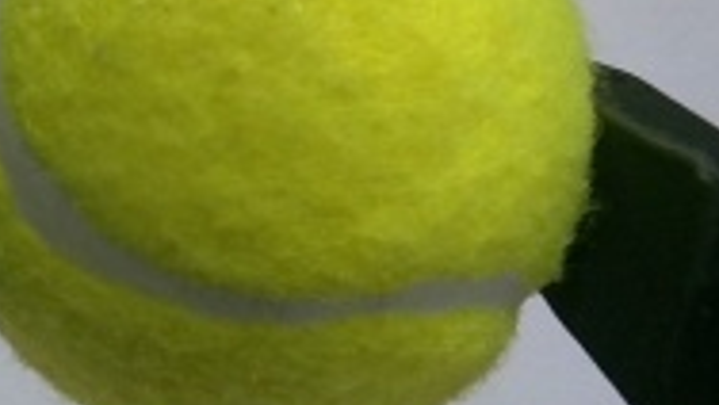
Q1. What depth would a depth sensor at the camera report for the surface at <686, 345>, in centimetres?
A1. 8.9 centimetres

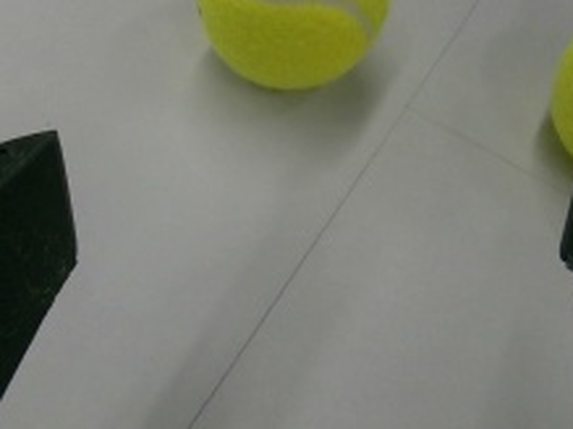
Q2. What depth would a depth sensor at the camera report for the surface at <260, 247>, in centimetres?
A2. 18.0 centimetres

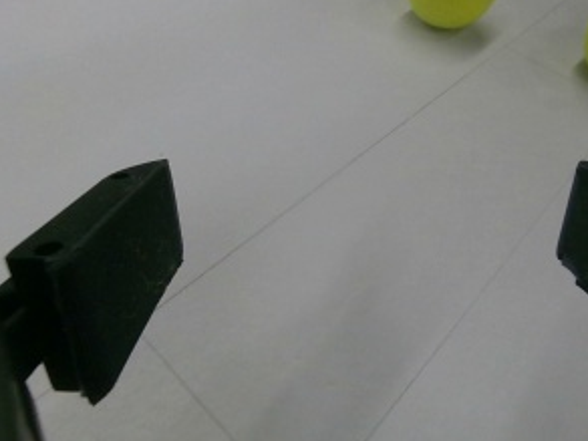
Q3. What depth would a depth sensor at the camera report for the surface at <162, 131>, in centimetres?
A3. 24.3 centimetres

